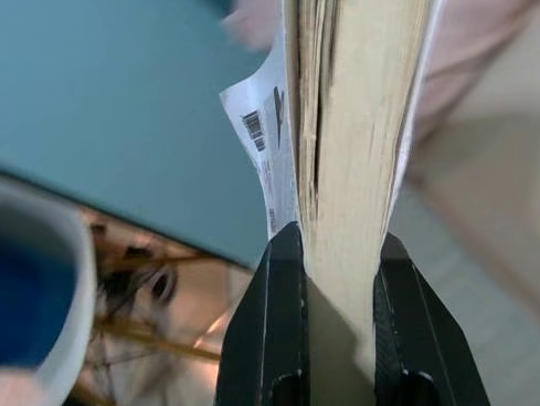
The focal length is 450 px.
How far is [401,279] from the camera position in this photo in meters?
0.076

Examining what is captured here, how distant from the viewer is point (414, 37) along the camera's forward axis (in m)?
0.076

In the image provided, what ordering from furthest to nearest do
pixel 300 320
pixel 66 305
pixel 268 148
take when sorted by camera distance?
pixel 66 305
pixel 268 148
pixel 300 320

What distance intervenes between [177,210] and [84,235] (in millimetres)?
215

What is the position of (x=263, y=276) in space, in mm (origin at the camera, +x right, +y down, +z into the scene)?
(-1, 12, 78)

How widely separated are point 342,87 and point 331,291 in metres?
0.036

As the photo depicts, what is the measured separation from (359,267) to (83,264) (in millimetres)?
1044

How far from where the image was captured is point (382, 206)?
79 millimetres

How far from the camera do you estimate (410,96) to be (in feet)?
0.255

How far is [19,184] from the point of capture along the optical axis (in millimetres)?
848

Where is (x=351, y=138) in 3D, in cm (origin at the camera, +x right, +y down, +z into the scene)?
(1.5, -1.1, 7.8)

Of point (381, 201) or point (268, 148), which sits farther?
point (268, 148)

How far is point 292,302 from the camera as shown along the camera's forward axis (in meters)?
0.073

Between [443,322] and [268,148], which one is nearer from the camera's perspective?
[443,322]

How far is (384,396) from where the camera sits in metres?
0.072

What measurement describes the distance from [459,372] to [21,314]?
1.018 meters

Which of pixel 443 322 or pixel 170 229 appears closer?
pixel 443 322

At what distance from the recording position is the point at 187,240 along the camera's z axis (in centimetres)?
105.3

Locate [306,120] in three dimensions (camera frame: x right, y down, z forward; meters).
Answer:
(0.007, -0.015, 0.080)

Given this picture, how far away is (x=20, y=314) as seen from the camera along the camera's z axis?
918 mm

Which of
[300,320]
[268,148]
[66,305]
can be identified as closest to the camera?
[300,320]

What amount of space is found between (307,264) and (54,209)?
0.986 metres

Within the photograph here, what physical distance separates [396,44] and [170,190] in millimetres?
903
